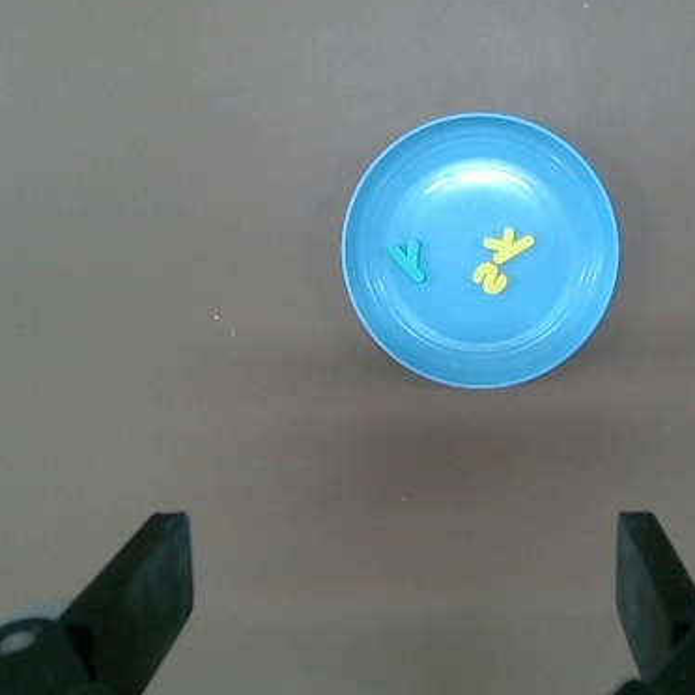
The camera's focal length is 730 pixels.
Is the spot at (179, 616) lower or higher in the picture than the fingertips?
In the picture, the spot at (179, 616) appears lower than the fingertips.
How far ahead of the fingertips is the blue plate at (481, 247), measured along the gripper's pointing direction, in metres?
0.375 meters from the fingertips.
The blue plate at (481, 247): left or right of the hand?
Right!
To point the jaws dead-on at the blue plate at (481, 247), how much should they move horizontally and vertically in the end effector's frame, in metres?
Go 0.031 meters right and 0.035 meters up.
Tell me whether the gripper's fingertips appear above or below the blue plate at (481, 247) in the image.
In the image, the gripper's fingertips are below the blue plate at (481, 247).
